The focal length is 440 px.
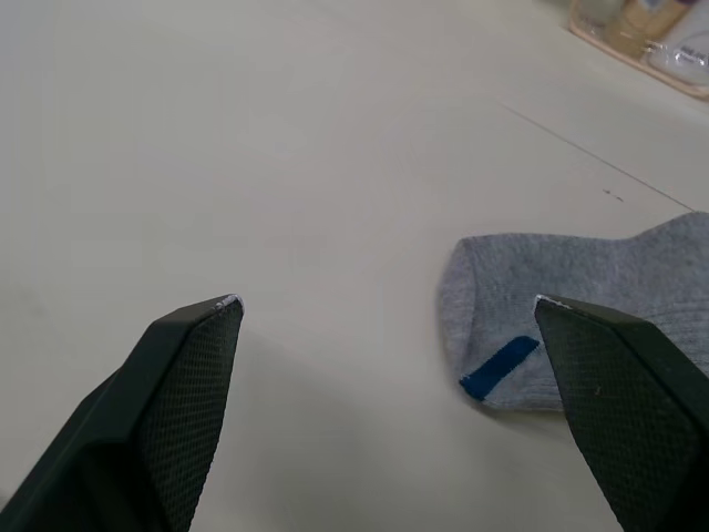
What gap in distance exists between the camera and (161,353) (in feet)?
0.219

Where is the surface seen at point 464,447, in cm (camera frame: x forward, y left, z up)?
(12.0, -3.1, -5.1)

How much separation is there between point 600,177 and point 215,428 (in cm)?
22.8

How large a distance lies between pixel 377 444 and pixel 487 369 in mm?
44

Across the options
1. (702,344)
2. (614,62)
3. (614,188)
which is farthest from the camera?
(614,62)

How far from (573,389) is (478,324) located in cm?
6.1

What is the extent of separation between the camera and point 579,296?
0.503 feet

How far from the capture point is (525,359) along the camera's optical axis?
137mm

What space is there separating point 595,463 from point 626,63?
0.356m

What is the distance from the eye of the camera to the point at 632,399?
67mm

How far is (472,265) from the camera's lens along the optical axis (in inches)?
6.23

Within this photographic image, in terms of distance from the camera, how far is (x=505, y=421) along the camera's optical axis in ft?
0.421

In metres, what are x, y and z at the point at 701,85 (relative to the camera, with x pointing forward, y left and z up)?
(0.308, -0.253, 0.130)

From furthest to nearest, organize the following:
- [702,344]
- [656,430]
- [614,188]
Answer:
[614,188] → [702,344] → [656,430]

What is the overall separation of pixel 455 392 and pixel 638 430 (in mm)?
71

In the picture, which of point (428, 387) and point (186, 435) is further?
point (428, 387)

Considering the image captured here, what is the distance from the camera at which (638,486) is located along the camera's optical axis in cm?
6.5

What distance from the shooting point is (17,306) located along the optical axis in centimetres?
12.2

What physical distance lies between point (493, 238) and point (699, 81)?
27.2cm

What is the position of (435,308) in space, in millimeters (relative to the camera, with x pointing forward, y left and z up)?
(152, -29, -16)

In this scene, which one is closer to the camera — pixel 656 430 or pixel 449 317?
pixel 656 430

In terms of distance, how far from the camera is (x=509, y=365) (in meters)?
0.136

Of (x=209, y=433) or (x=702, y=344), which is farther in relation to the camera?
(x=702, y=344)
